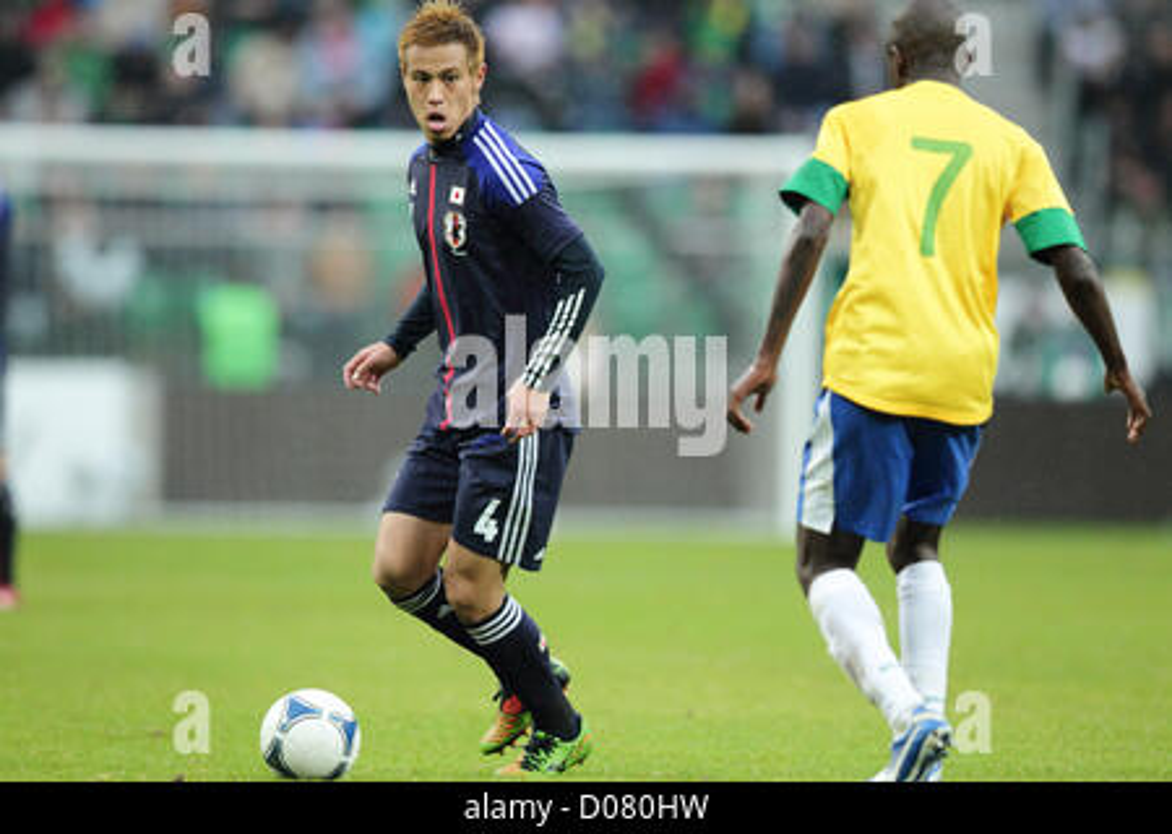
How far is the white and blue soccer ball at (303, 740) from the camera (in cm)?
1118.0
